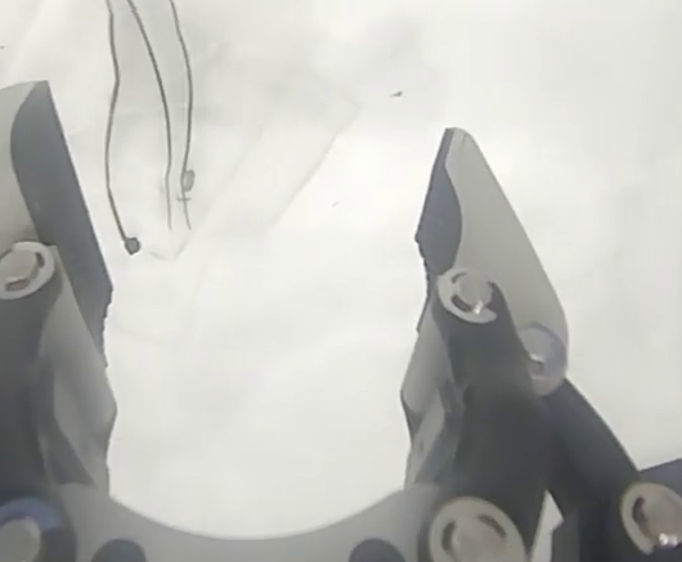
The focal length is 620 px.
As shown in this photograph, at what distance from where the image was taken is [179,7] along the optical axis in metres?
0.173

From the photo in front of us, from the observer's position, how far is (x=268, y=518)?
1.021ft

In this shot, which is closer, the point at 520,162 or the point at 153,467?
the point at 520,162

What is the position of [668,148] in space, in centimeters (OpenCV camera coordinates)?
(13.2, -5.3, 25.8)

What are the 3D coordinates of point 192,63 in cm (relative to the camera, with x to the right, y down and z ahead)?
(-4.7, -6.8, 18.4)

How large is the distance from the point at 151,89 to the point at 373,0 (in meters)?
0.078

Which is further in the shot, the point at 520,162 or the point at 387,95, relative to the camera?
the point at 520,162

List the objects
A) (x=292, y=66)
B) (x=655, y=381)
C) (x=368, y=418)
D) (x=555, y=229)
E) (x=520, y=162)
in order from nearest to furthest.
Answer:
(x=292, y=66) → (x=520, y=162) → (x=555, y=229) → (x=368, y=418) → (x=655, y=381)

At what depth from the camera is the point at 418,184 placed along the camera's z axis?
0.233m

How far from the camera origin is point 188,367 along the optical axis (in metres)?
0.249

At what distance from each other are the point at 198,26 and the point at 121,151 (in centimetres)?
4.9

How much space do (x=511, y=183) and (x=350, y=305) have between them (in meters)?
0.078

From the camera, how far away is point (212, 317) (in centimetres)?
24.0

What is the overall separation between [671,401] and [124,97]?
30.9 centimetres

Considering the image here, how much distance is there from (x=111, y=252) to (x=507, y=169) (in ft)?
0.493

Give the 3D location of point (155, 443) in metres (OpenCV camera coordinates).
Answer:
(-0.077, 0.067, 0.266)

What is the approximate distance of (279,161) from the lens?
8.34 inches

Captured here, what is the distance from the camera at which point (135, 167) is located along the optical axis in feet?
0.650

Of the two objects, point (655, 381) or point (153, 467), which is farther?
point (655, 381)

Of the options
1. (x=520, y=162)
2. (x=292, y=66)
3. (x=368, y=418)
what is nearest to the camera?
(x=292, y=66)

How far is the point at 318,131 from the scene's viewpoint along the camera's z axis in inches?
8.25

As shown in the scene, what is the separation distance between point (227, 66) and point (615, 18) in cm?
14.1

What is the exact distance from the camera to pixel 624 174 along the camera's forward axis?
0.849ft
